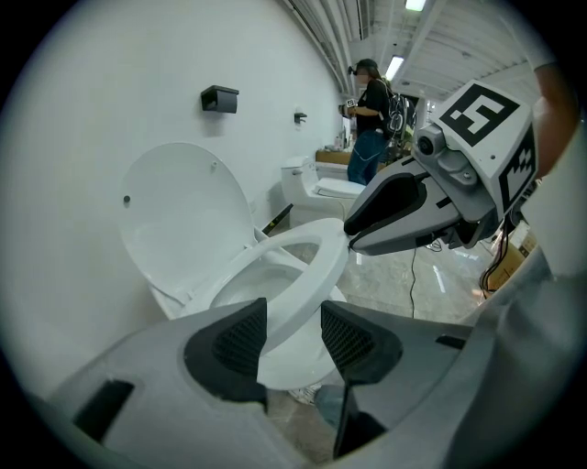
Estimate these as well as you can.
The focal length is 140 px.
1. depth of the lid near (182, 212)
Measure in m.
0.313
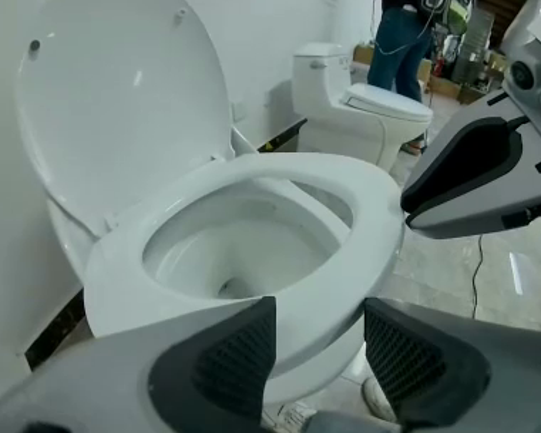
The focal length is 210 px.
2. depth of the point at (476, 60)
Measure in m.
2.334
